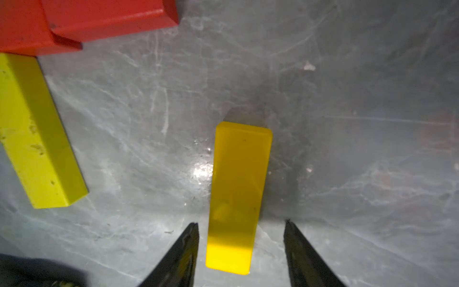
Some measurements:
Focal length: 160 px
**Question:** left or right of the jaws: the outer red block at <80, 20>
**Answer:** Left.

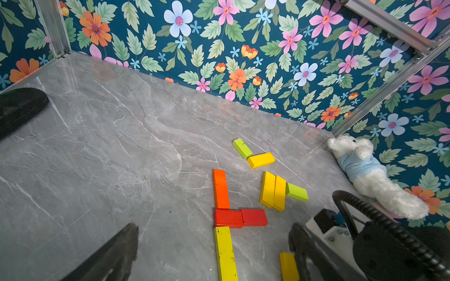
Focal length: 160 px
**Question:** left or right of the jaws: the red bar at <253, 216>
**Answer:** Right.

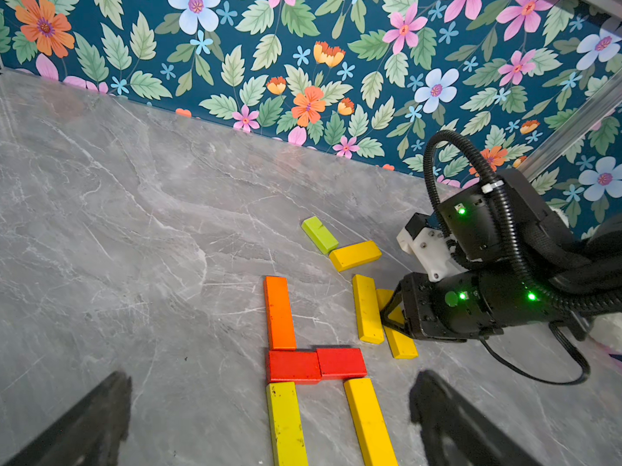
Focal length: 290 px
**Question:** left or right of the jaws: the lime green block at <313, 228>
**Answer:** Right.

